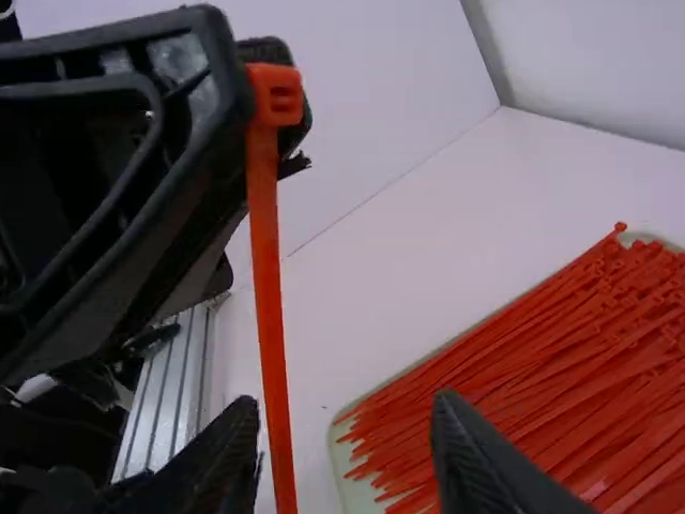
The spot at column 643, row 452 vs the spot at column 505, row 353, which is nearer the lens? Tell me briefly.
The spot at column 643, row 452, it seems.
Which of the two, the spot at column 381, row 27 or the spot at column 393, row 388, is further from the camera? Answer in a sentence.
My answer is the spot at column 381, row 27.
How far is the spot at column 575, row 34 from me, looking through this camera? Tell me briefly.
About 533 mm.
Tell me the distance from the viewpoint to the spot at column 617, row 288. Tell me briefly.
367 mm, roughly.
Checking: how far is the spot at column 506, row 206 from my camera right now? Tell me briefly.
Close to 553 mm.
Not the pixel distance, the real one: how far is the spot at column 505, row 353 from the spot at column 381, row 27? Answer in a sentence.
It's about 537 mm.
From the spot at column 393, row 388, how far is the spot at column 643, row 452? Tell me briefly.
Approximately 216 mm.
